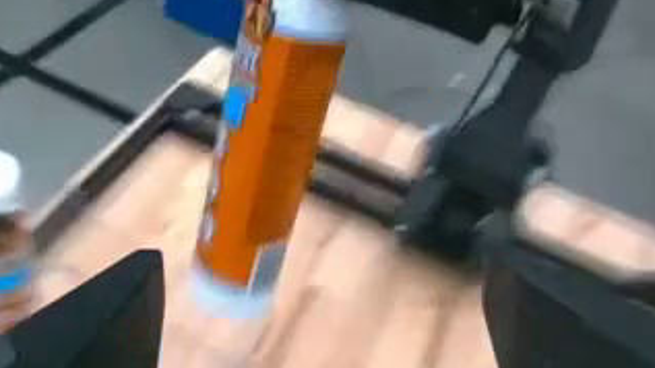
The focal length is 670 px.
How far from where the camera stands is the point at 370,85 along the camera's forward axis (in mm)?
2488

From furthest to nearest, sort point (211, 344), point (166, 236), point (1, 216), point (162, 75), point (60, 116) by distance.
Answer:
point (162, 75) > point (60, 116) > point (166, 236) > point (211, 344) > point (1, 216)

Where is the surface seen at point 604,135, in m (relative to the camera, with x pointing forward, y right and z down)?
(2.564, 1.016, -0.182)

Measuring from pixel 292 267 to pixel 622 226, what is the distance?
43.3 centimetres

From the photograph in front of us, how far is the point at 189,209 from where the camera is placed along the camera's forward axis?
2.443 ft

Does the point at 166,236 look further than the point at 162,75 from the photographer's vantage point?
No

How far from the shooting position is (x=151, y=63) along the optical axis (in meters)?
2.310

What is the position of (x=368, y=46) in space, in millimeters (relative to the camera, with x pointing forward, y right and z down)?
(2670, 157, -547)

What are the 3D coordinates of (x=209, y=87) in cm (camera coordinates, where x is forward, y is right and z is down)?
(87.0, -15.7, -12.7)

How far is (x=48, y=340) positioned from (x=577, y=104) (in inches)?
110.24

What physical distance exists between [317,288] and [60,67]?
180.8cm

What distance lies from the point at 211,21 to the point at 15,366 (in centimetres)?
251.4

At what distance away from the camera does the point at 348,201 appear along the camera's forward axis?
0.795 meters

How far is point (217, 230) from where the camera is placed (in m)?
0.341

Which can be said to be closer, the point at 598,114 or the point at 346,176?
the point at 346,176

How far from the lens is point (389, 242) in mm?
772

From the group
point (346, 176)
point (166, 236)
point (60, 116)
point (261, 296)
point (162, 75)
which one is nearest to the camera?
point (261, 296)

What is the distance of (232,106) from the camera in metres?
0.318

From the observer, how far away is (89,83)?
2.170m

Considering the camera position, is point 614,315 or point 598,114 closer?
point 614,315

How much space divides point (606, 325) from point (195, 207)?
69.3 centimetres

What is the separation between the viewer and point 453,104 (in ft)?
8.207

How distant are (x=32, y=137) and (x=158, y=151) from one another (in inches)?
52.43
